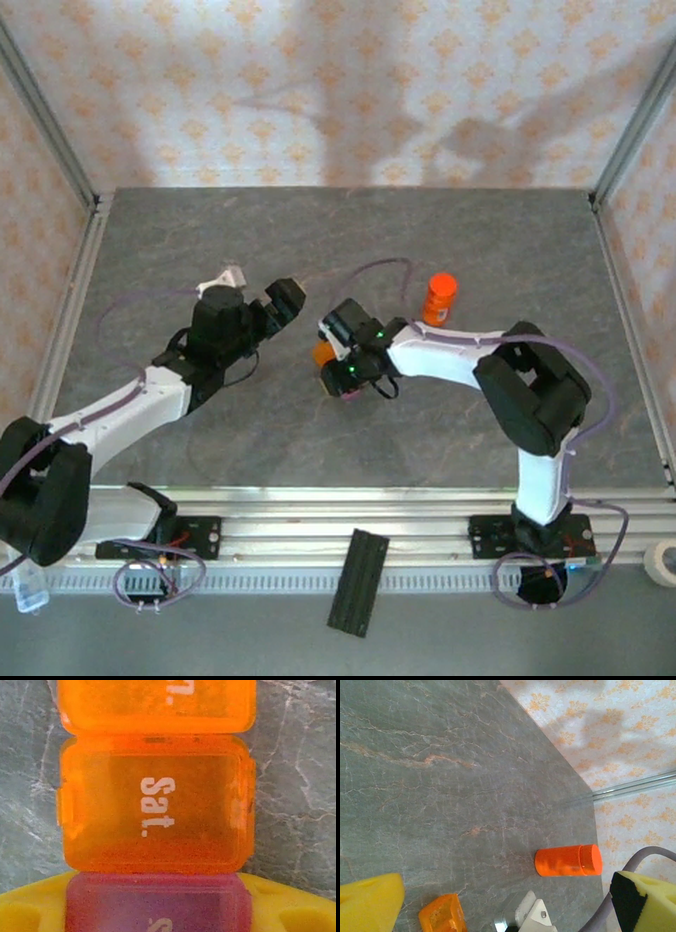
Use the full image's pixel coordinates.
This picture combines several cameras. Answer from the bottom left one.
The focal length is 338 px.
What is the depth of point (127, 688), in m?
0.067
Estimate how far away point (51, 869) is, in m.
0.103
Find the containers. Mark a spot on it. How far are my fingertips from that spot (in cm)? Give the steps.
Where the fingertips would meet: at (164, 889), depth ≈ 9.3 cm
Containers: at (155, 791), depth ≈ 6.8 cm
Forward = object depth − fingertip depth = 6.8 − 9.3 = -2.5 cm
Right of the fingertips ≈ -0.2 cm
Down from the fingertips ≈ -2.9 cm
Distance = √(forward² + right² + down²) = √((-2.5)² + (-0.2)² + (-2.9)²) = 3.8 cm
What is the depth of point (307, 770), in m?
0.088
